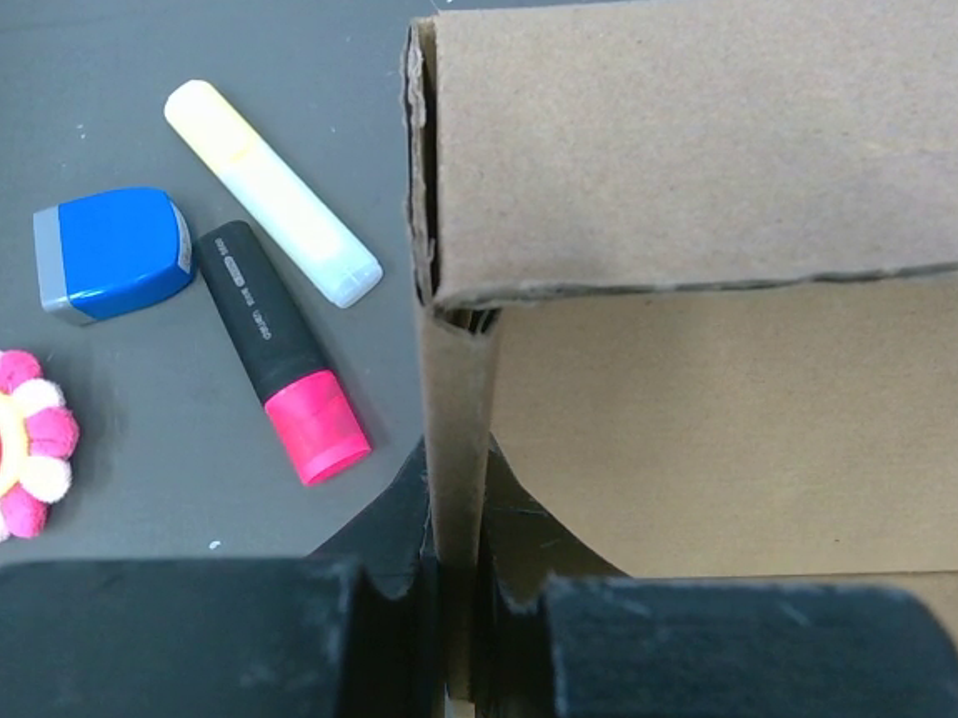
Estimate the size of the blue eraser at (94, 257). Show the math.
True span ≈ 5.5 cm
Opposite edges: (38, 273), (188, 232)
Span in pixels = √((188 − 38)² + (273 − 232)²) = 156 px
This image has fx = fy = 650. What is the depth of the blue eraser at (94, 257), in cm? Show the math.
Distance = focal length × true span ÷ span in pixels = 650 × 5.5 ÷ 156 = 22.9 cm
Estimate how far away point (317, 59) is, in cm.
27.9
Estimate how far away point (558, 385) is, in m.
0.14
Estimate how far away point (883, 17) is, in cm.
7.4
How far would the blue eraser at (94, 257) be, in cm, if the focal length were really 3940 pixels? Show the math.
Distance = focal length × true span ÷ span in pixels = 3940 × 5.5 ÷ 156 = 138.9 cm
